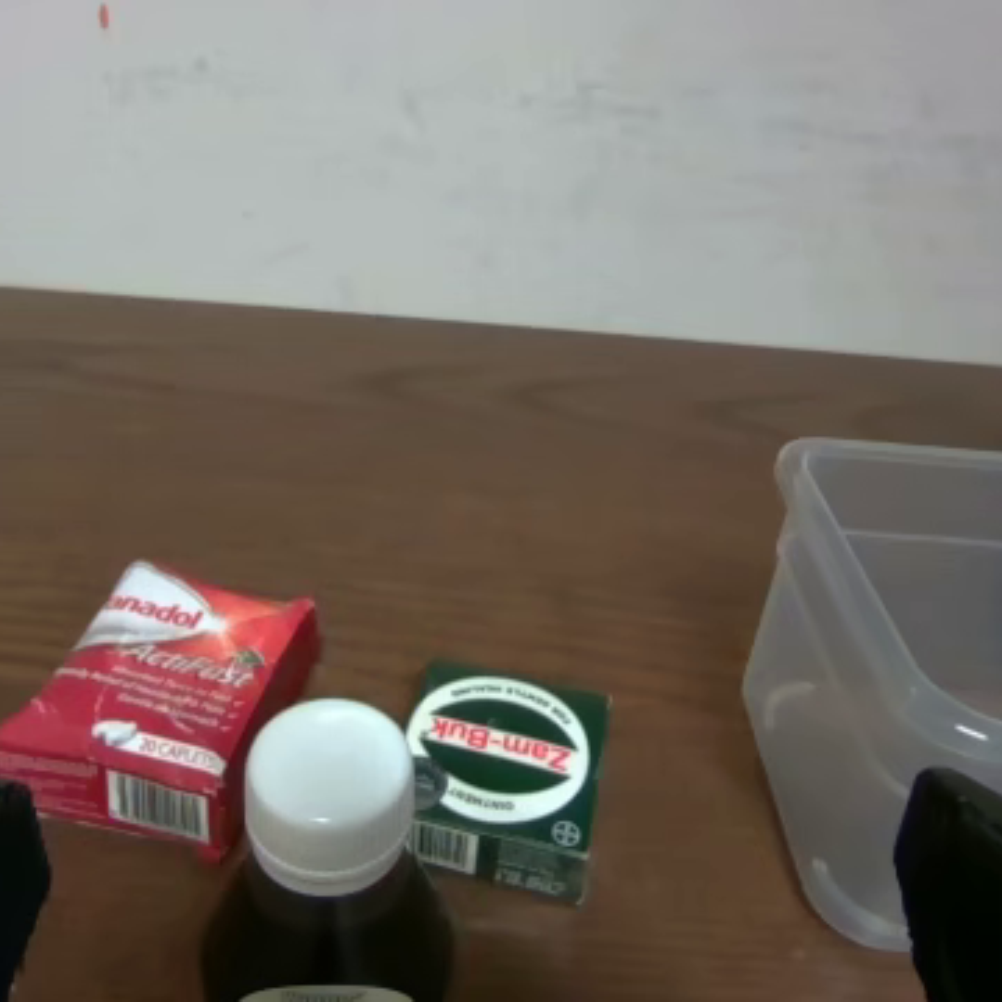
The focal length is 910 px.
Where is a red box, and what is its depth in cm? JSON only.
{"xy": [123, 747], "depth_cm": 25.3}
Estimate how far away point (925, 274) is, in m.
0.59
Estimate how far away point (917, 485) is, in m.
0.30
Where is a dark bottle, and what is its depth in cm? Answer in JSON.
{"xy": [327, 928], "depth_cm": 16.4}
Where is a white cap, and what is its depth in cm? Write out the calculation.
Pixel: (327, 769)
Edges: (329, 700), (329, 894)
Span in pixels = 894 - 700 = 194 px
Physical span ≈ 3.4 cm
Distance = focal length × physical span / span in pixels = 910 × 3.4 / 194 = 15.9 cm
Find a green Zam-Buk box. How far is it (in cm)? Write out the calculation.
Pixel: (507, 733)
Edges: (481, 879), (525, 683)
Span in pixels = √((525 - 481)² + (879 - 683)²) = 201 px
Physical span ≈ 6.2 cm
Distance = focal length × physical span / span in pixels = 910 × 6.2 / 201 = 28.1 cm
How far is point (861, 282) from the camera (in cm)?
59.0
